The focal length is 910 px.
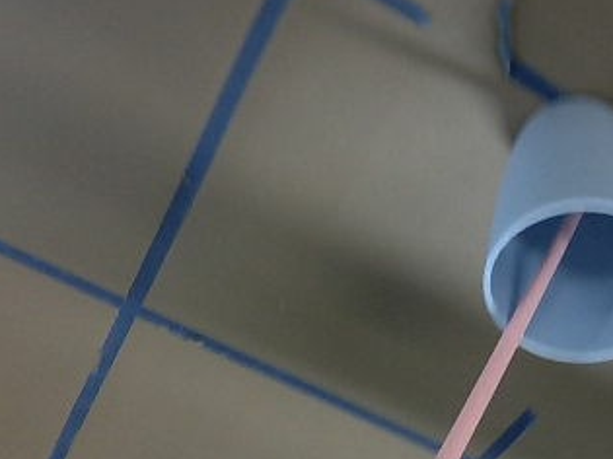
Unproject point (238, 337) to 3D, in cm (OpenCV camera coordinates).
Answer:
(-3.9, 6.4, 54.1)

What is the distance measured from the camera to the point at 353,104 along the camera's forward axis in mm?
436

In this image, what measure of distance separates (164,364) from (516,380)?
0.700 ft

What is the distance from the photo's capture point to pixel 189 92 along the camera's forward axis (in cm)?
45.0

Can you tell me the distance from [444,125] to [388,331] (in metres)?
0.139

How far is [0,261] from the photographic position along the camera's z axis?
0.539 metres

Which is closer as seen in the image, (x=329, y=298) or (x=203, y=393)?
(x=329, y=298)

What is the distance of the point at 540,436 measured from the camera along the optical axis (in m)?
0.546

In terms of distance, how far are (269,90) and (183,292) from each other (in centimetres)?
14.4

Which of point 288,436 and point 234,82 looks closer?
point 234,82

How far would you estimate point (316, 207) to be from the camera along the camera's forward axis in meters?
0.476

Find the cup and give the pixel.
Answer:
(584, 211)

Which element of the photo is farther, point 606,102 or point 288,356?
point 288,356

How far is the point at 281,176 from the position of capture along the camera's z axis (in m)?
0.469

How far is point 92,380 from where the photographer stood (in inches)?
23.05

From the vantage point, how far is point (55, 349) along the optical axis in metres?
0.574

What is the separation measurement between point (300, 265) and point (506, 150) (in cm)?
13.3

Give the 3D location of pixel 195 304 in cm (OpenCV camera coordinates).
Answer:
(-6.3, 4.3, 53.2)
